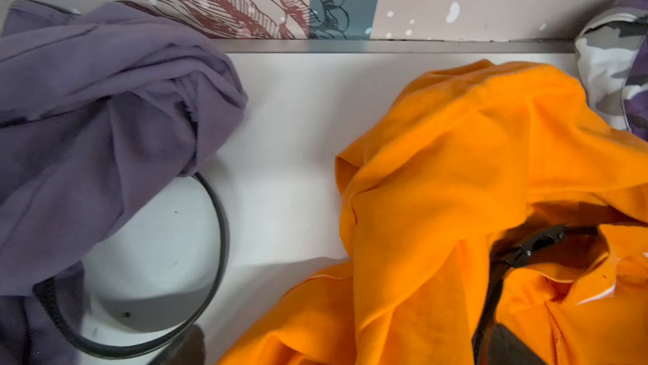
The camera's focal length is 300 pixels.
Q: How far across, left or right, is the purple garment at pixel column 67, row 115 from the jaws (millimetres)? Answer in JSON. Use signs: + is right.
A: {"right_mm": -195}
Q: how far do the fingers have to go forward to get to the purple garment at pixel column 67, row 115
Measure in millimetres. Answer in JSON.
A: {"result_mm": 143}
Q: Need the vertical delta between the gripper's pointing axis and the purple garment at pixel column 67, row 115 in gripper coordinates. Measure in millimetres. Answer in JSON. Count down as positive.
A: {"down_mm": -23}
